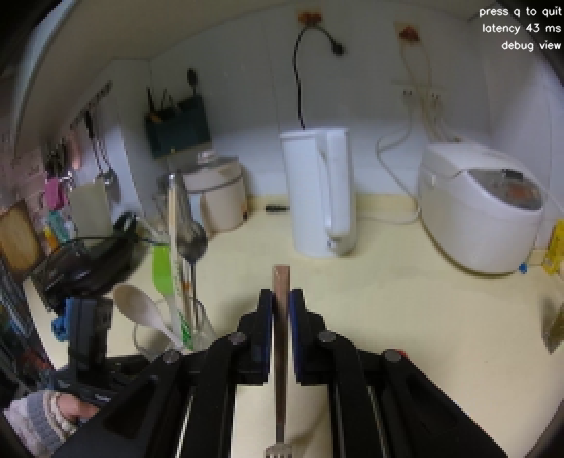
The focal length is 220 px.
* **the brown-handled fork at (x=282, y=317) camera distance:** 11.2 centimeters.
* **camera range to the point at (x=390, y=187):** 55.3 centimeters.
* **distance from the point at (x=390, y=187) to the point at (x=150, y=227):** 69.3 centimeters.
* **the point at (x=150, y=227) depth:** 53.6 centimeters.
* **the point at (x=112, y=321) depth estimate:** 31.6 centimeters.
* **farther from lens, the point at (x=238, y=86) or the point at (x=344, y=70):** The point at (x=238, y=86).
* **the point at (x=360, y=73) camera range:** 41.2 centimeters.
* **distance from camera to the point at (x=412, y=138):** 45.8 centimeters.
